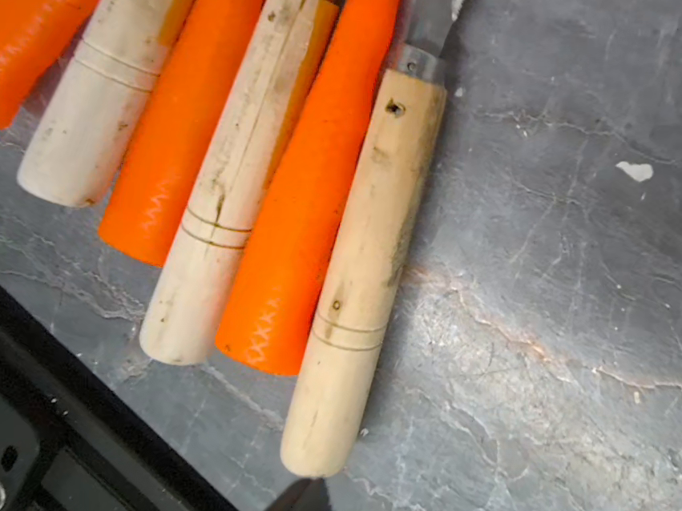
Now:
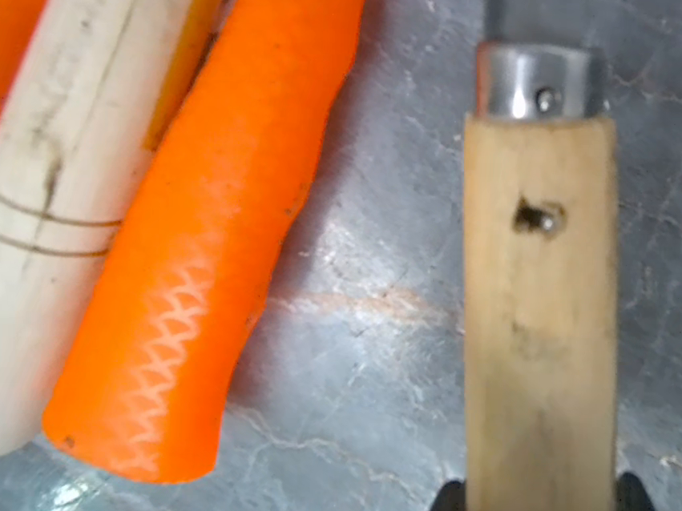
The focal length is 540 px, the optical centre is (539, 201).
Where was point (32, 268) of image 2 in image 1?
[209, 253]
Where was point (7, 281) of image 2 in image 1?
[197, 260]
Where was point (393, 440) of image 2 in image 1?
[418, 365]
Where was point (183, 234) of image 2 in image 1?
[289, 232]
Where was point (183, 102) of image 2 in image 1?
[287, 162]
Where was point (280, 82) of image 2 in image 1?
[333, 144]
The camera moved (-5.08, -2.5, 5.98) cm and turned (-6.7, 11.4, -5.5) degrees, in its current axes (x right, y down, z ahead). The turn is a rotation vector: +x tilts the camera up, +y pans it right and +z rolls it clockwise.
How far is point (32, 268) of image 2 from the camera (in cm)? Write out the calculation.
In image 1: (209, 253)
Lens distortion: small
Corrected for the turn = (209, 253) rotated by (6.7, -11.4, 5.5) degrees = (38, 150)
Parallax in y = 150 - 268 = -118 px
Pixels from centre = 150 - 201 = -51 px
Depth = (focal length * move down - pixels from centre * move ahead) / parallax = (540 * (-2.5) - (-51) * 5.98) / (-118) = (-1350 - (-304.98)) / (-118) = -1045.02 / (-118) = 8.9 cm
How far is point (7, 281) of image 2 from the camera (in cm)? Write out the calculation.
In image 1: (197, 260)
Lens distortion: small
Corrected for the turn = (197, 260) rotated by (6.7, -11.4, 5.5) degrees = (22, 157)
Parallax in y = 157 - 281 = -124 px
Pixels from centre = 157 - 201 = -44 px
Depth = (focal length * move down - pixels from centre * move ahead) / parallax = (540 * (-2.5) - (-44) * 5.98) / (-124) = (-1350 - (-263.12)) / (-124) = -1086.88 / (-124) = 8.8 cm
